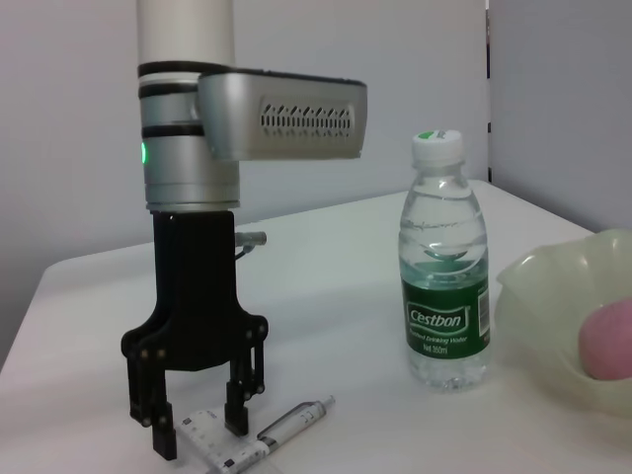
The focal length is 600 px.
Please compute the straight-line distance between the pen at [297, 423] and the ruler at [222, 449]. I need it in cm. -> Approximately 5.2 cm.
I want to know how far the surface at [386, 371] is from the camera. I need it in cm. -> 45.5 cm from the camera.
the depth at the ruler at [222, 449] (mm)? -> Maybe 378 mm.
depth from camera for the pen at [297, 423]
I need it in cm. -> About 40.0 cm.
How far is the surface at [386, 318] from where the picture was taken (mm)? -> 528 mm from the camera.
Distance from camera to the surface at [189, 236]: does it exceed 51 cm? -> no
